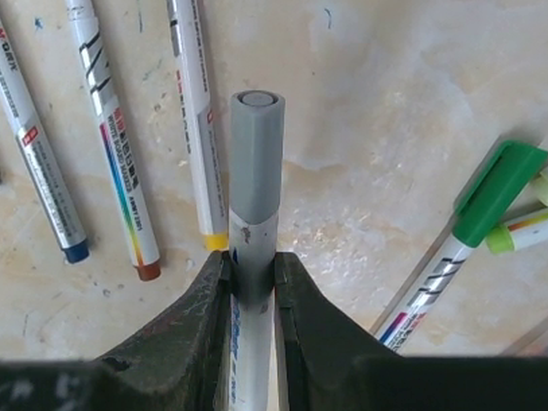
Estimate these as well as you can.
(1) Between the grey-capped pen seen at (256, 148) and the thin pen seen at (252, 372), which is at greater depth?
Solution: The thin pen.
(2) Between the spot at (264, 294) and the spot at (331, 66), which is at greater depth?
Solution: The spot at (331, 66).
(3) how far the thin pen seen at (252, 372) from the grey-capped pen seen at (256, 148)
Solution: 7.7cm.
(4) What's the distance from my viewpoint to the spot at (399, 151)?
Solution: 19.0cm.
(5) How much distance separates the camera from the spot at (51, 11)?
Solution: 18.4cm.
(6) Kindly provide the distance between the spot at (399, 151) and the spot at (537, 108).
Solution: 4.9cm.
